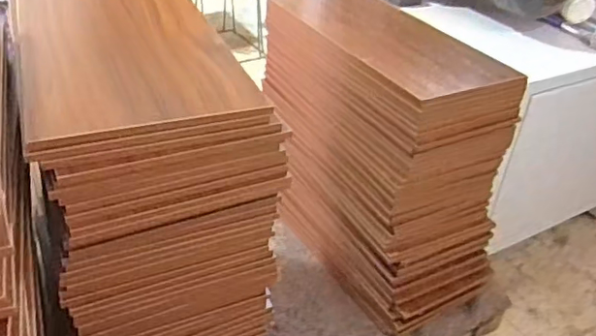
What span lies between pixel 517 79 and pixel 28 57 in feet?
2.517

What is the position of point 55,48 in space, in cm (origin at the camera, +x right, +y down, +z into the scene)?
(-29.2, -14.4, 66.7)

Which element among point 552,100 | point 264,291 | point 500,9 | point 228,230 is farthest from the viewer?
point 552,100

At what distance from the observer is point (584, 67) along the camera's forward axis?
1140 millimetres

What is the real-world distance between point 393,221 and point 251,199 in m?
0.375

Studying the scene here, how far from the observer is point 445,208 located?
1.012 m

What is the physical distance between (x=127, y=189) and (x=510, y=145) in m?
0.752

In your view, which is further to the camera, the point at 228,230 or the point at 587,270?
the point at 587,270

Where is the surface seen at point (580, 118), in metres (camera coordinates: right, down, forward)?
(0.769, -0.134, 1.495)

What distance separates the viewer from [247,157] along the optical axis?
605mm

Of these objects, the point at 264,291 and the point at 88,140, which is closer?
the point at 88,140

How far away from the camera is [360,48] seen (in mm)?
987

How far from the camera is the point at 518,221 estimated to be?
5.278 ft

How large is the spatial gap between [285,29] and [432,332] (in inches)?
27.19

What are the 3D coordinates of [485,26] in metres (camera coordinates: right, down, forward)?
(0.424, -0.321, 1.244)

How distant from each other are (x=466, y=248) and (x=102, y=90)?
777 millimetres

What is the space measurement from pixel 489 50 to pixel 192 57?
0.803 metres

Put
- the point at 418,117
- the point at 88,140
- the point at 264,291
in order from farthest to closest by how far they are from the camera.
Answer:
the point at 418,117 → the point at 264,291 → the point at 88,140

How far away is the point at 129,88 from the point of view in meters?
0.603

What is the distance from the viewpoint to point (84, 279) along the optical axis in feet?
1.970

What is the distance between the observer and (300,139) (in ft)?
3.916

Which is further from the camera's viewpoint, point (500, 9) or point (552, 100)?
point (552, 100)

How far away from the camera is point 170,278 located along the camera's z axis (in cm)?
65.9
